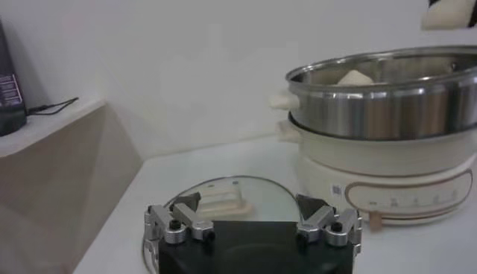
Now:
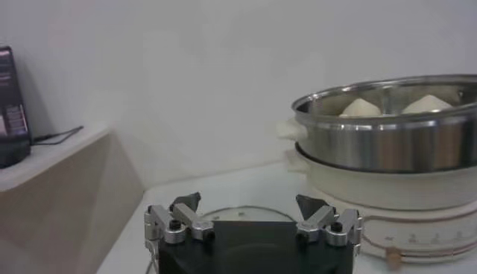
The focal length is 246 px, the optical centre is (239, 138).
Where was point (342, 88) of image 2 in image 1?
[337, 60]
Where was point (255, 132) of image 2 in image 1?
[250, 104]
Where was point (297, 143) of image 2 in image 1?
[290, 113]
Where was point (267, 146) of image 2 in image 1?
[263, 119]
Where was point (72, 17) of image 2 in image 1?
out of view
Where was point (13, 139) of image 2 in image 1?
[8, 109]
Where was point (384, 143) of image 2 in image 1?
[373, 111]
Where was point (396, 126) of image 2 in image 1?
[386, 94]
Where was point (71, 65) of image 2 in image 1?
[61, 34]
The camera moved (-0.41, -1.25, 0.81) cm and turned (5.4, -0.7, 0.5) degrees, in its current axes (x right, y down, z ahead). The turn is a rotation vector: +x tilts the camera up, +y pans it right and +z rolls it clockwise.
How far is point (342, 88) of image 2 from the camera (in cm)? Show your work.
Match in image 1: (337, 60)
Lens distortion: small
With the camera's turn undone = (337, 60) rotated by (-5.4, 0.7, -0.5) degrees = (337, 84)
Disparity in x = 337 - 342 = -5 px, too small to triangulate
Depth by eye ≈ 51.2 cm
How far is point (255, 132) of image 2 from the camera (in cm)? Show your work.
Match in image 1: (250, 104)
Lens distortion: small
With the camera's turn undone = (250, 104) rotated by (-5.4, 0.7, -0.5) degrees = (253, 127)
Disparity in y = 127 - 132 = -5 px, too small to triangulate
Depth by eye ≈ 71.9 cm
